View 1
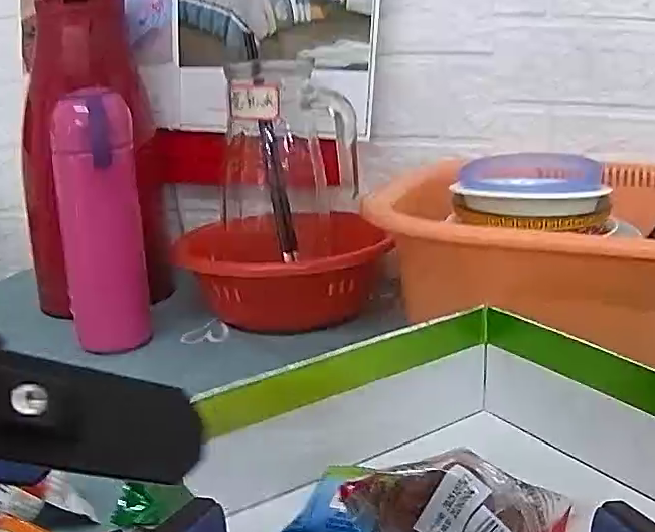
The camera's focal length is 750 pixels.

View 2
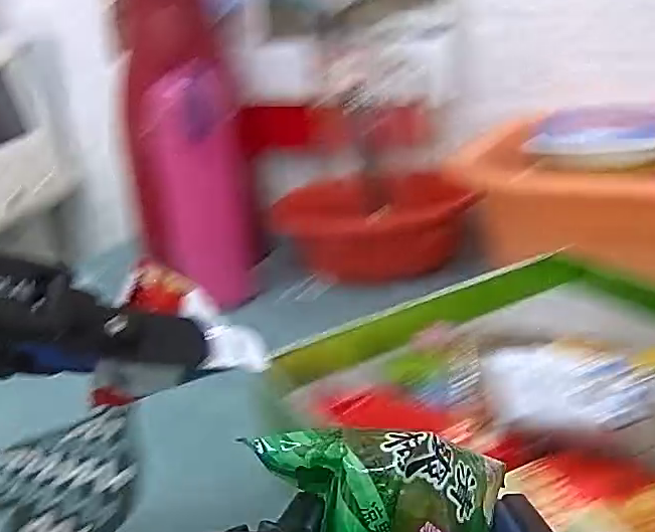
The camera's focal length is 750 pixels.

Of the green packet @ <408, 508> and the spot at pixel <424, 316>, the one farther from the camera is the spot at pixel <424, 316>.
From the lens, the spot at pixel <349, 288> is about 62.5cm away.
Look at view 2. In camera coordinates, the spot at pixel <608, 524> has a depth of 21.2cm.
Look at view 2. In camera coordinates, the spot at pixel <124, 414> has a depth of 47.5cm.
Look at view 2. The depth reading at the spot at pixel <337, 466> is 11.9cm.
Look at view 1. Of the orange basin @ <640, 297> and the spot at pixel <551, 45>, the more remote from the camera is the spot at pixel <551, 45>.
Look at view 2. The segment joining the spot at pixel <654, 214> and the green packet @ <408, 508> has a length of 33.4cm.
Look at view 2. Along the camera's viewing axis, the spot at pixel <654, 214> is 39.6cm out.
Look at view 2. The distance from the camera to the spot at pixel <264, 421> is 44.2cm.
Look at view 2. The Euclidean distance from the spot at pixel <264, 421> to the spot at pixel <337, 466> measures 33.1cm.
